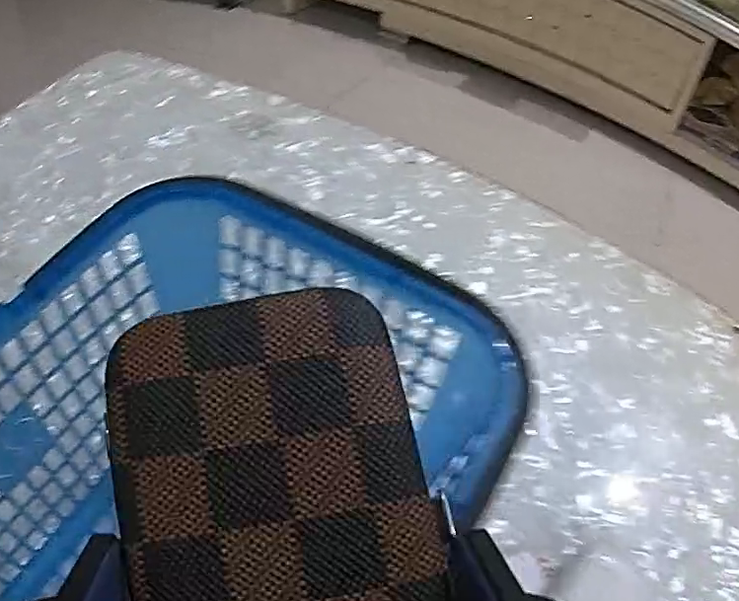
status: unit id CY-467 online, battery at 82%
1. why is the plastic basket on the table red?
it's not red, it's blue
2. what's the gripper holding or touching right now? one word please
case
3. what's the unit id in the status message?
it's CY-467
4. how about the checkered case at 287,543, is it farther than 0.05 m from the camera
True or false?
True.
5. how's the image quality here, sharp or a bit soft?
a bit soft and grainy
6. Work out how far the point at 404,186 is from the camera's viewpoint.
I'd estimate 0.489 m.
7. Distance from camera to the point at 626,467 minus distance to the point at 147,230: what is it?
0.098 m farther.
